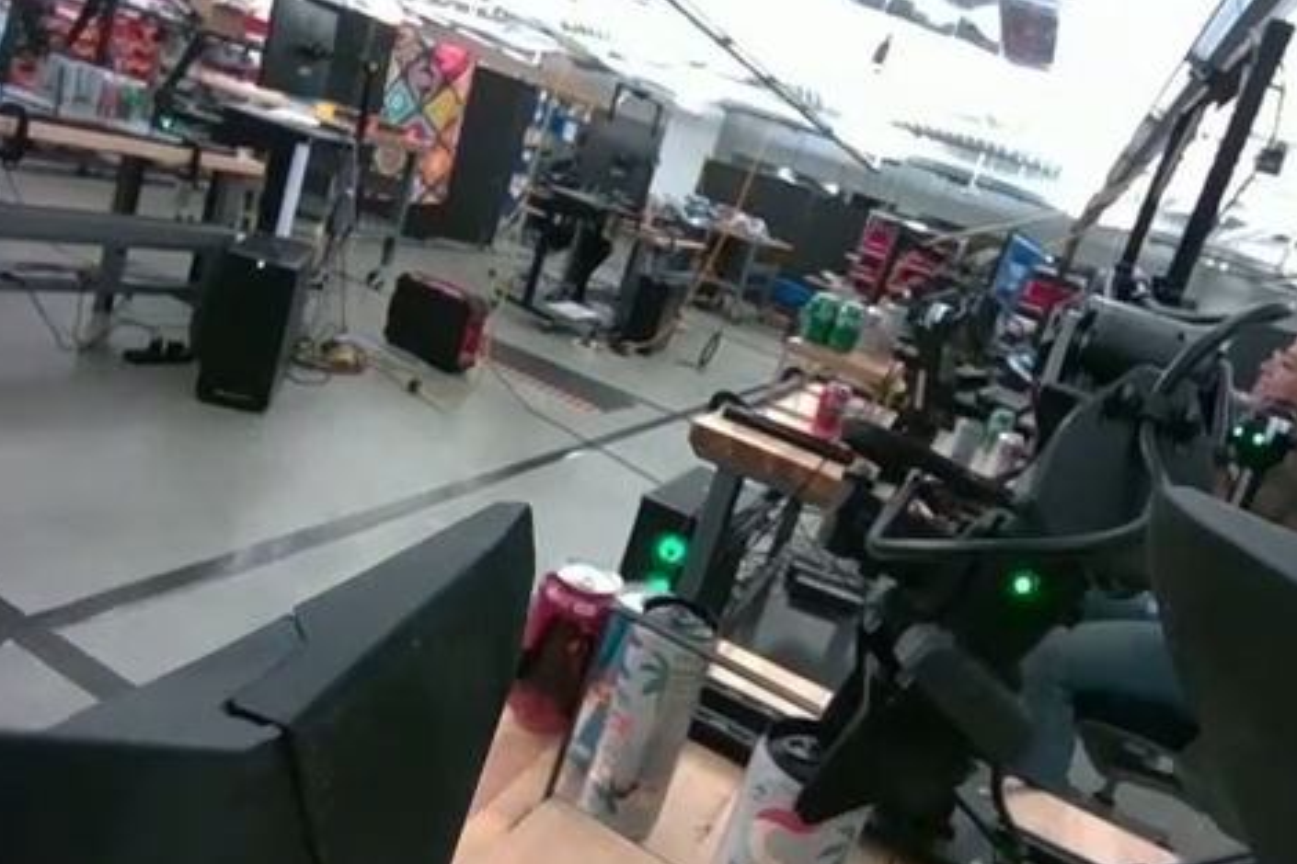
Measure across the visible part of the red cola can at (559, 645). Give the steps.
Real size: about 13.6 cm
Endpoints: (531, 731), (587, 563)
Size in the image = sqrt((587 - 531)^2 + (731 - 563)^2) = 177 px
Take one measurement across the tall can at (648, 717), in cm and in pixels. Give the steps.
Real size: about 5.6 cm
Endpoints: (610, 705), (689, 730)
Size in the image = sqrt((689 - 610)^2 + (730 - 705)^2) = 83 px
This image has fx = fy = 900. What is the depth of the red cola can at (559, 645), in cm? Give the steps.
Depth = focal length * real size / size in the image = 900 * 13.6 / 177 = 69.2 cm
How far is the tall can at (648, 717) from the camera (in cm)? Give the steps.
Depth = focal length * real size / size in the image = 900 * 5.6 / 83 = 60.7 cm
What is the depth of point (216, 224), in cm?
350.8
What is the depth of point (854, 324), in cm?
222.2
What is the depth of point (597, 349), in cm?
568.3
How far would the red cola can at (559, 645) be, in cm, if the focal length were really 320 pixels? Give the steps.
Depth = focal length * real size / size in the image = 320 * 13.6 / 177 = 24.6 cm
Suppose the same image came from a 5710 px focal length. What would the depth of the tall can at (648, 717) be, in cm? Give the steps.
Depth = focal length * real size / size in the image = 5710 * 5.6 / 83 = 385.3 cm
